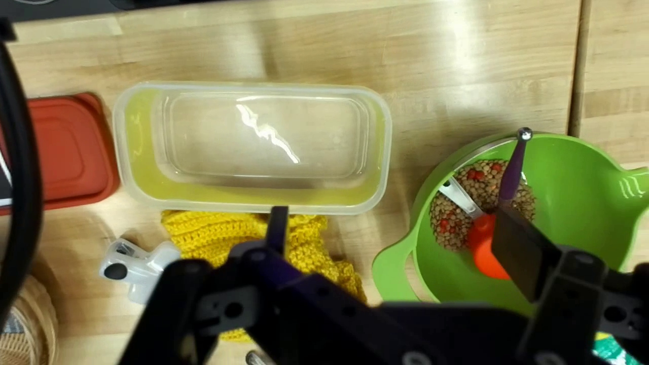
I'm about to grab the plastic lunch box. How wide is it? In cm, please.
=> It measures about 12.8 cm.
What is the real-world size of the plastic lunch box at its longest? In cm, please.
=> Roughly 24.4 cm at its longest.
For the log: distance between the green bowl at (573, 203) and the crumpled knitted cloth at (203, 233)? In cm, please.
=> About 37.9 cm.
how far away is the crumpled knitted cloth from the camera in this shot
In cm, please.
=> I'd estimate 39.7 cm.
